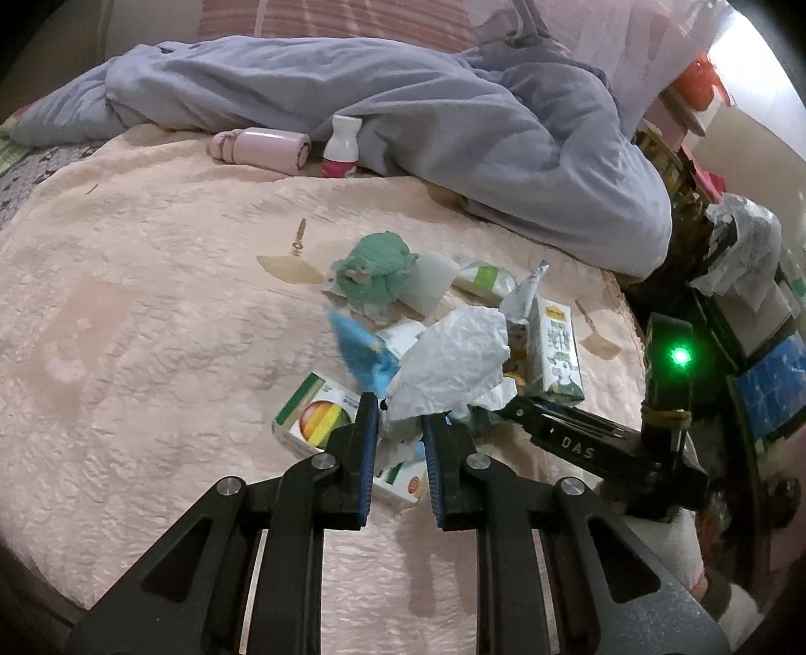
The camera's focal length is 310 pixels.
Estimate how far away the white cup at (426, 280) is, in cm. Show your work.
Actual span: about 6.1 cm
Edge pixels: (408, 307), (444, 254)
Span in the image = sqrt((444 - 408)^2 + (307 - 254)^2) = 64 px
Distance = focal length * actual span / span in the image = 310 * 6.1 / 64 = 29.5 cm
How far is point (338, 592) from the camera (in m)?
0.137
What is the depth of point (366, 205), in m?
0.384
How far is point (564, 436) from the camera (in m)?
0.147
